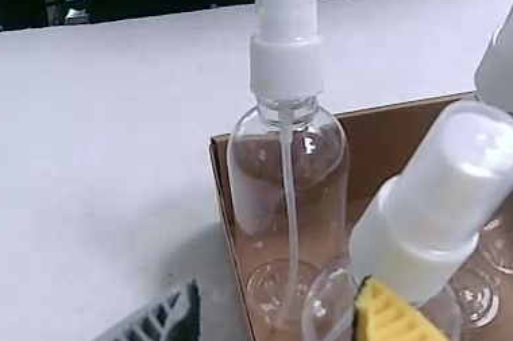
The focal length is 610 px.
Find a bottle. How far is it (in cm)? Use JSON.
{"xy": [289, 144], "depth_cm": 20.4}
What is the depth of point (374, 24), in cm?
45.8
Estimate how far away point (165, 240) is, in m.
0.308
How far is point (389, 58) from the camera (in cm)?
42.2
